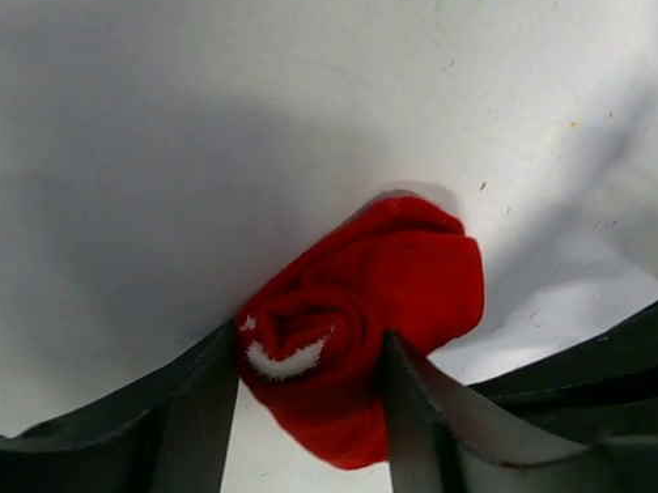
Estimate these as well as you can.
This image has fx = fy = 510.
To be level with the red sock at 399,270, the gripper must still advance 2 centimetres.
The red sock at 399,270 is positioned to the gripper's right.
